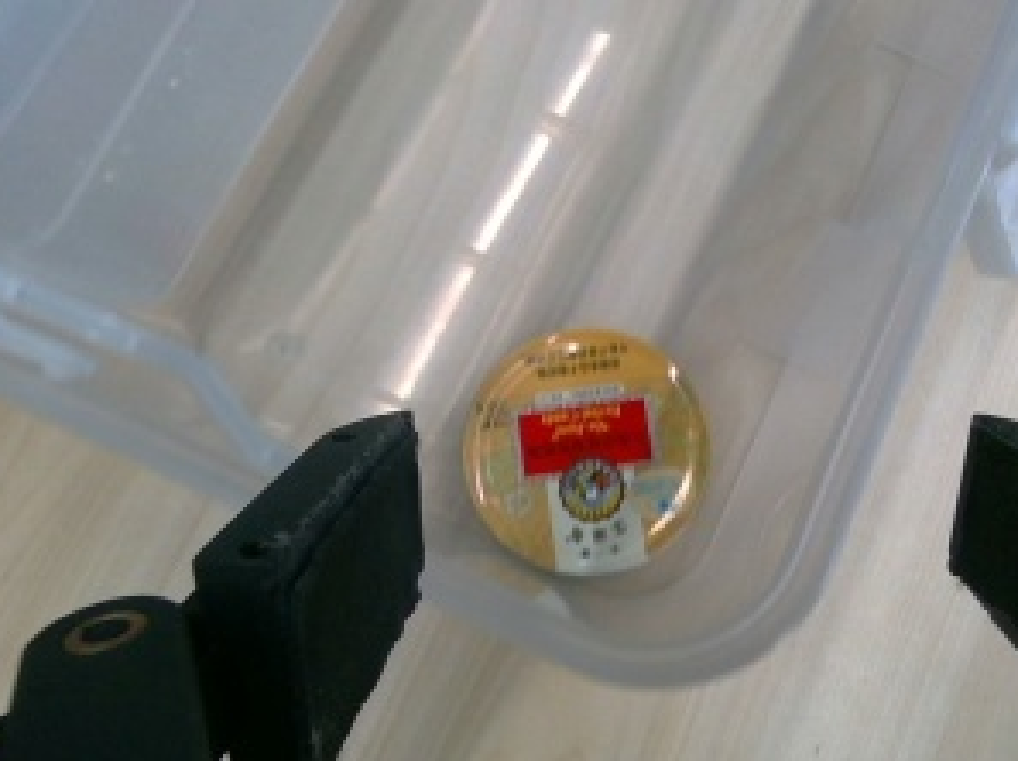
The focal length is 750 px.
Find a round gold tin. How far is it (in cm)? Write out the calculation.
Position in the image: (584, 454)
Endpoints: (586, 330), (586, 574)
Size in the image = 574 − 330 = 244 px
Real size ≈ 6.9 cm
Depth = focal length × real size ÷ size in the image = 750 × 6.9 ÷ 244 = 21.2 cm
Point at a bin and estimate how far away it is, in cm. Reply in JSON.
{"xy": [927, 258], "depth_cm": 25.2}
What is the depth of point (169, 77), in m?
0.255
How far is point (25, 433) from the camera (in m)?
0.232
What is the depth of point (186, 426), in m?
0.235
